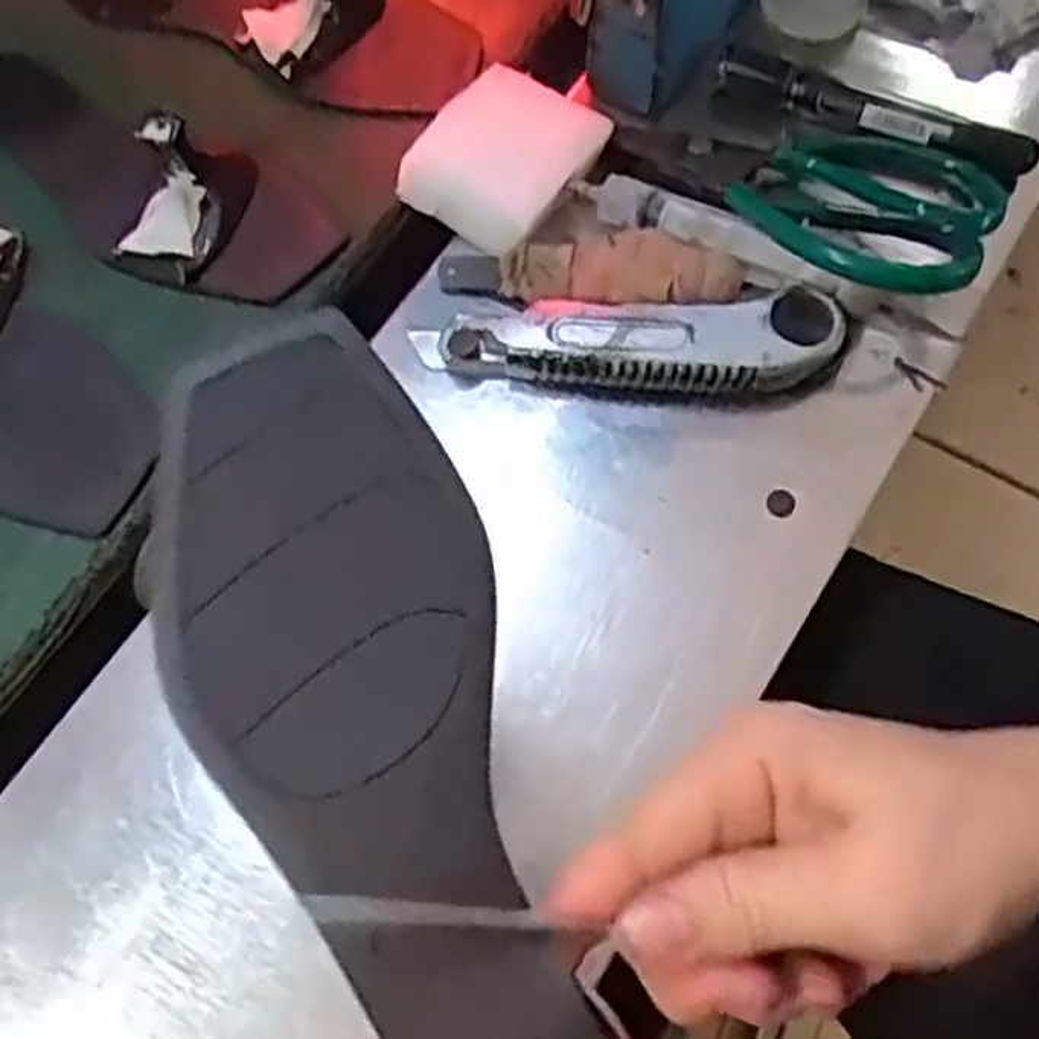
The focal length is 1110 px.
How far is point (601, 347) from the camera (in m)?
0.420
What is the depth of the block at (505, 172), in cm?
46.7
